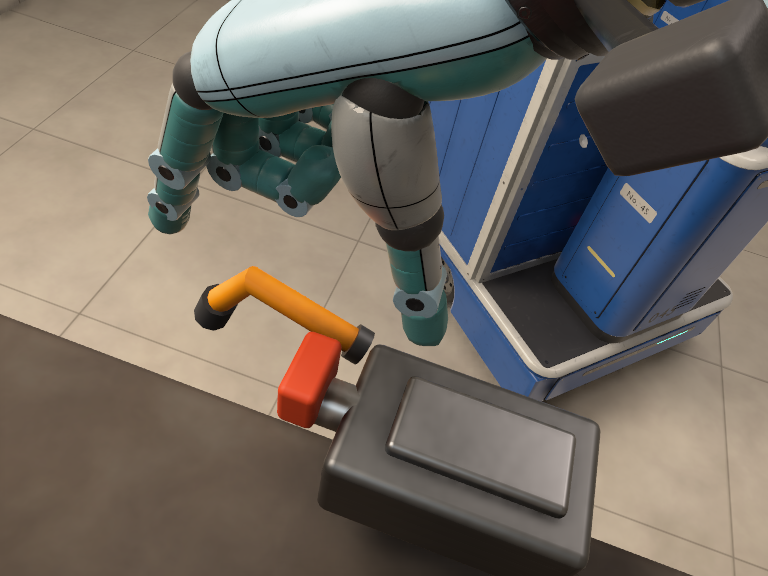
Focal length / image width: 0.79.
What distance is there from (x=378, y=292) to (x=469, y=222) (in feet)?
1.06

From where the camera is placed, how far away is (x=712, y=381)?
1.38 metres

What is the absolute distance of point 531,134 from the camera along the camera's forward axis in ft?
3.12

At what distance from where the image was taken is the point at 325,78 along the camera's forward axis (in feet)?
0.61

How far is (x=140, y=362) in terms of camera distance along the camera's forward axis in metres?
1.20

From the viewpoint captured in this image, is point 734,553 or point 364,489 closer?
point 364,489

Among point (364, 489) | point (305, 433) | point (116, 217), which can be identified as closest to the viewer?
point (364, 489)

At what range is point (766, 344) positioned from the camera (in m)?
1.48

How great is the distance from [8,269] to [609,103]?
57.27 inches

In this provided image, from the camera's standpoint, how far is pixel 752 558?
1.13 metres

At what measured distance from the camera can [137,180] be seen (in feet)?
4.97

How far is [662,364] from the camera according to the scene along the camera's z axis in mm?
1393

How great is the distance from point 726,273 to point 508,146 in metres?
0.96

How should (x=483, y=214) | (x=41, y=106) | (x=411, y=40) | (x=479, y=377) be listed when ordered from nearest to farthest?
1. (x=411, y=40)
2. (x=483, y=214)
3. (x=479, y=377)
4. (x=41, y=106)

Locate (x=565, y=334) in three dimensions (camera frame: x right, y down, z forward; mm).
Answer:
(348, 89, 1169)

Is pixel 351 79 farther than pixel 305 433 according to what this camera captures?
No

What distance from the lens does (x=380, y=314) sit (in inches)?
53.65

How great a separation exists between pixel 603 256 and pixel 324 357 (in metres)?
0.90

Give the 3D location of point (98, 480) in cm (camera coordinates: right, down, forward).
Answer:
(-16.1, 10.9, 34.4)

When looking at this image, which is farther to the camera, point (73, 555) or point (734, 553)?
point (734, 553)

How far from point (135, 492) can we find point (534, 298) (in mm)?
983

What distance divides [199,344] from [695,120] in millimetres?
1237

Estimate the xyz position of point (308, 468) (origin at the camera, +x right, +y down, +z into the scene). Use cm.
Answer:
(-4.5, 10.9, 36.7)
